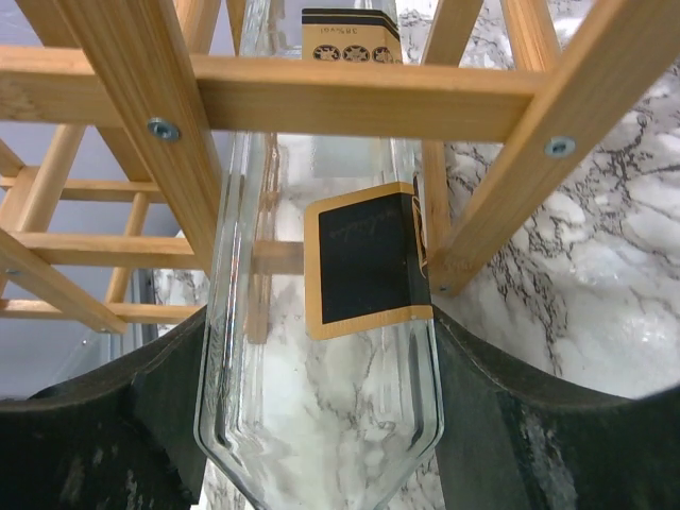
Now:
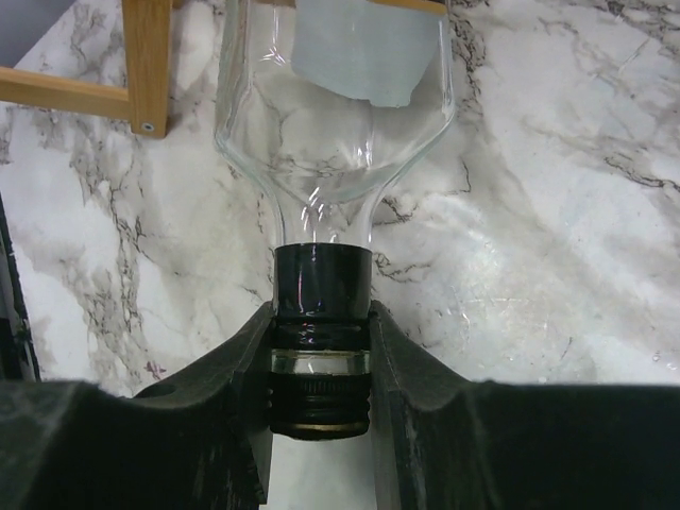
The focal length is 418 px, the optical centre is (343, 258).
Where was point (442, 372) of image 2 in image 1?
on the gripper
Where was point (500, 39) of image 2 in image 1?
[583, 305]
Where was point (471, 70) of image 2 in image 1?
[551, 341]
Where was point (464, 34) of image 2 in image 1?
[541, 291]
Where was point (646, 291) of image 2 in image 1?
out of view
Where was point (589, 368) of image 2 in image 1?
out of view
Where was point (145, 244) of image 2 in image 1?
hidden
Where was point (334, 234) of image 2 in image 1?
out of view
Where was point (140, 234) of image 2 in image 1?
hidden
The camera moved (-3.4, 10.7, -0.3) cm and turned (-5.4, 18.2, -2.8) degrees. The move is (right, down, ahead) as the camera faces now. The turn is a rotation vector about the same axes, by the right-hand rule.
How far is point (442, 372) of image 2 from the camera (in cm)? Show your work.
In image 1: it moves with the camera, so can't triangulate
Depth ≈ 8.1 cm
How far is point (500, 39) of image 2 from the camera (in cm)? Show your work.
In image 1: (583, 305)
Lens distortion: small
With the camera's turn undone = (583, 305) rotated by (5.4, -18.2, 2.8) degrees = (427, 269)
Disparity in y = 269 − 39 = 230 px
Pixels from centre = 269 − 258 = 11 px
Depth = (focal length × move down − pixels from centre × move ahead) / disparity = (418 × 10.7 − 11 × (-0.3)) / 230 = (4472.6 − (-3.3)) / 230 = 4475.9 / 230 = 19.5 cm
